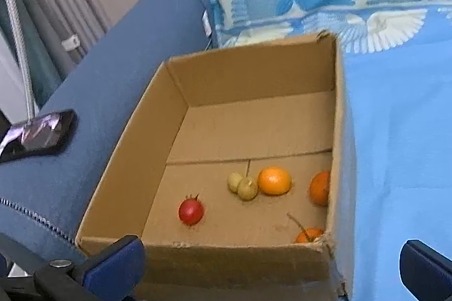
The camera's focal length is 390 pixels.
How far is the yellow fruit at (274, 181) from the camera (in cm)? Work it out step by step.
Actual size ≈ 4.2 cm
Opposite edges: (258, 181), (291, 181)
Size in pixels = 291 - 258 = 33 px
Distance from the camera = focal length · actual size / size in pixels = 390 · 4.2 / 33 = 49.6 cm
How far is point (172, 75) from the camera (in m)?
0.63
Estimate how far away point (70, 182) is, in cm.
46.2
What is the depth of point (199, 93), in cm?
65.5
